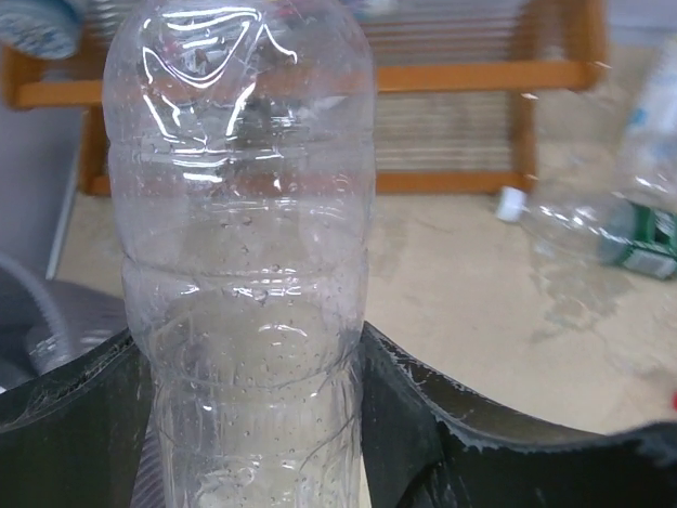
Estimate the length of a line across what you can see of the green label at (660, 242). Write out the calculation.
Real size ≈ 5.9 cm
Endpoints: (650, 275), (670, 212)
Size in the image = sqrt((670 - 650)^2 + (275 - 212)^2) = 66 px
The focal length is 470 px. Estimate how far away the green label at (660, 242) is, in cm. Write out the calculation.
Depth = focal length * real size / size in the image = 470 * 5.9 / 66 = 42.0 cm
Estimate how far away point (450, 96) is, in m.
0.522
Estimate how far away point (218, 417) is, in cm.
12.3
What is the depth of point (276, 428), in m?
0.124
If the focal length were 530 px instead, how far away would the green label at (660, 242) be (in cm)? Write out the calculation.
Depth = focal length * real size / size in the image = 530 * 5.9 / 66 = 47.4 cm
